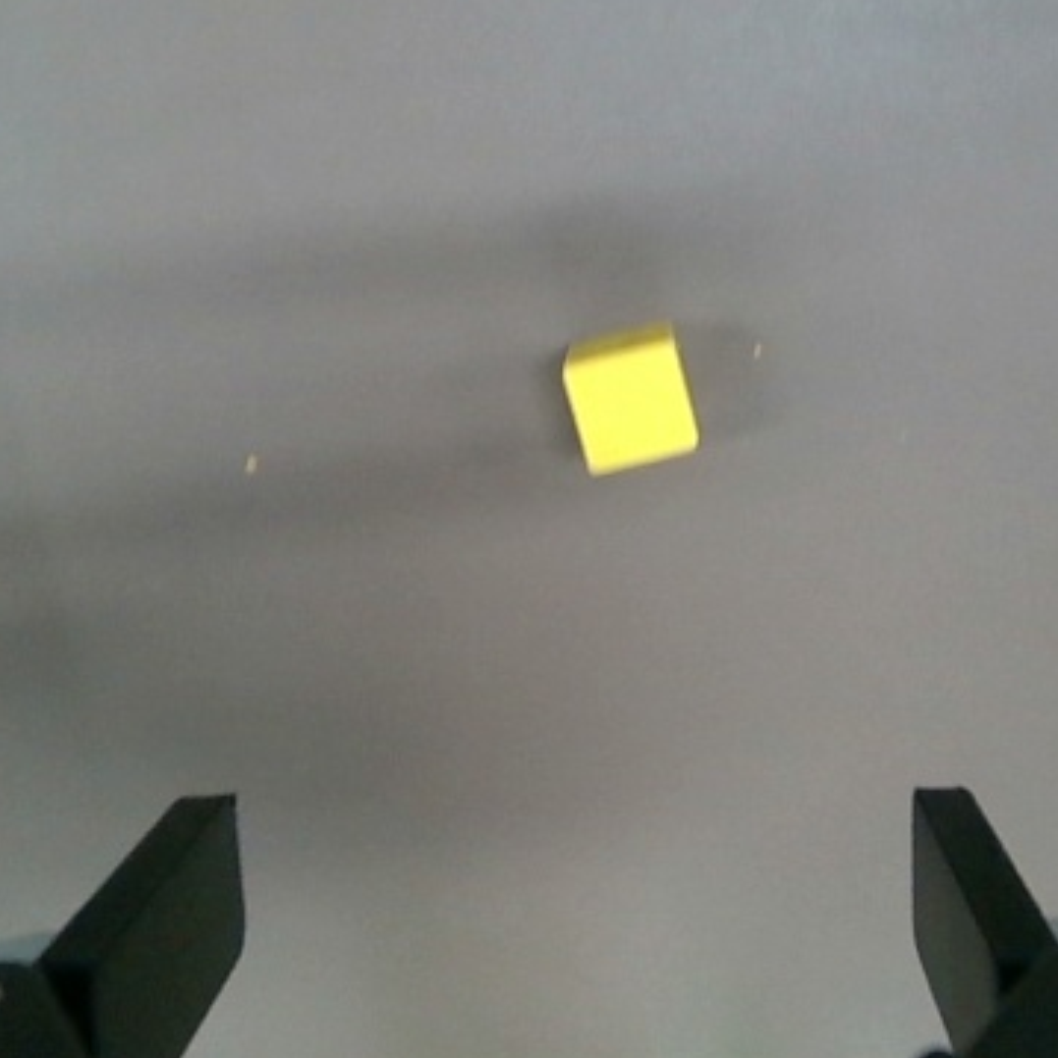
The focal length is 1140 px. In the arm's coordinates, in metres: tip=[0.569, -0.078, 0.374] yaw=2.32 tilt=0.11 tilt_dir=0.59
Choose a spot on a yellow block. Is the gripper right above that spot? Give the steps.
Yellow block: at (629, 393)
Spot straight below the gripper: (632, 362)
Gap right in the picture ≈ -0.002 m
Gap up in the picture ≈ -0.014 m
Picture right, in the arm's axes = (cos(yaw), sin(yaw)) = (cos(2.32), sin(2.32)) = (-0.681, 0.732)
Picture up, in the arm's axes = (-sin(yaw), cos(yaw)) = (-0.732, -0.681)
Move = gap right × picture right + gap up × picture up = -0.002 × (-0.681, 0.732) + (-0.014) × (-0.732, -0.681) = (0.012, 0.008) m
Goal = tip + move = (0.569, -0.078) + (0.012, 0.008) = (0.581, -0.070) m
Distance to move = √(0.012² + 0.008²) = 0.014 m
Lined up (within 0.02 m)? 0.014 < 0.02, so yes
